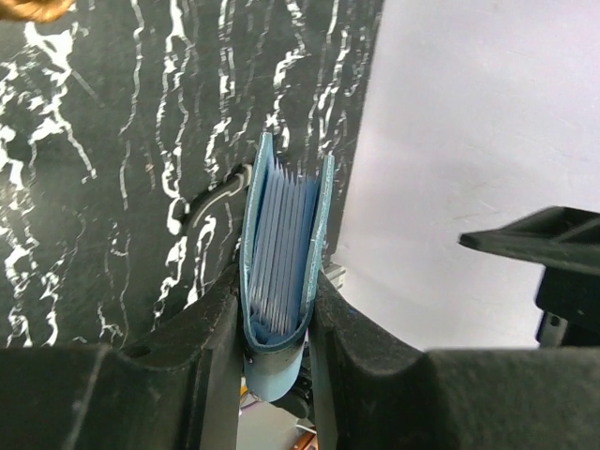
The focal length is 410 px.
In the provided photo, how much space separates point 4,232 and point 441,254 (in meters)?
0.584

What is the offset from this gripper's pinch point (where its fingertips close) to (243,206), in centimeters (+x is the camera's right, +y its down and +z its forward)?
(-5.5, -4.0, 30.2)

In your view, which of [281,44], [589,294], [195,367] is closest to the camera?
[195,367]

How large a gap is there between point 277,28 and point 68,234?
0.946 feet

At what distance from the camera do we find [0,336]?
25.9cm

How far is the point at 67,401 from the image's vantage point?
31 millimetres

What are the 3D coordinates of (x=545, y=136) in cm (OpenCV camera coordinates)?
(33.4, -12.1, 56.3)

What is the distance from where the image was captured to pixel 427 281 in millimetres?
675

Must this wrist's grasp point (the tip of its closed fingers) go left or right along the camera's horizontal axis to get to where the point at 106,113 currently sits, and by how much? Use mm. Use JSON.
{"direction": "left", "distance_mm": 129}

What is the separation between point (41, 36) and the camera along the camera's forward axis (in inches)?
9.19

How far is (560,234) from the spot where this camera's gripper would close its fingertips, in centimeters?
15.6

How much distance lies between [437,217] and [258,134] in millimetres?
346

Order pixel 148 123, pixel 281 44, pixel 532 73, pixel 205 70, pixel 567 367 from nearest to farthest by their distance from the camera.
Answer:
pixel 567 367 < pixel 148 123 < pixel 205 70 < pixel 281 44 < pixel 532 73

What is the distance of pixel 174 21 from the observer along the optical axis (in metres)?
0.310

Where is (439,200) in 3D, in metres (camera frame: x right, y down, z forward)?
(0.217, -0.039, 0.644)

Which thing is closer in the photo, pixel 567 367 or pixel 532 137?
pixel 567 367

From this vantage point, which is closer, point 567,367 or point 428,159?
point 567,367

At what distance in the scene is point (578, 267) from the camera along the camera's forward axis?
182mm

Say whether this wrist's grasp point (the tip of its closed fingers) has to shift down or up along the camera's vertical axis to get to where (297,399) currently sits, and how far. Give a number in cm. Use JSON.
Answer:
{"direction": "down", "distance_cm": 17.1}

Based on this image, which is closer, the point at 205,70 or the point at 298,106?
the point at 205,70

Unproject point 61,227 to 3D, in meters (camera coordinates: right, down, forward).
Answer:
(-0.167, 0.002, 0.276)

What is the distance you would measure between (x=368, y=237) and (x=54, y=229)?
0.527 m

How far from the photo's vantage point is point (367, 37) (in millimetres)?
600

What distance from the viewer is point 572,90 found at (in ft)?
1.779

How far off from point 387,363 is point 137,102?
0.967ft

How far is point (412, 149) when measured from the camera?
0.651 meters

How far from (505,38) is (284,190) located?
0.581 m
